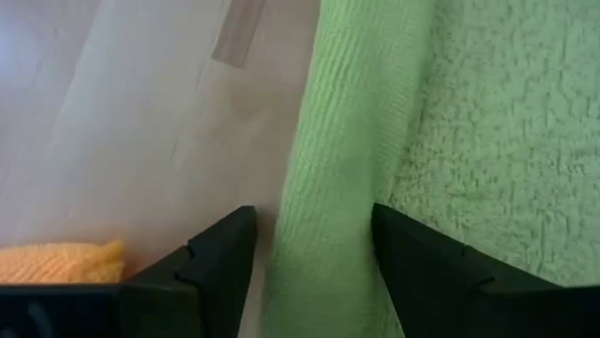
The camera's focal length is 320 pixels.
Which half of the picture would contain the part of the orange towel at pixel <51, 262>, left or right, after a flip that keeps the top and bottom edges where they are? Right
Which side of the image centre is crowded by the orange towel at pixel <51, 262>, left or right? Left
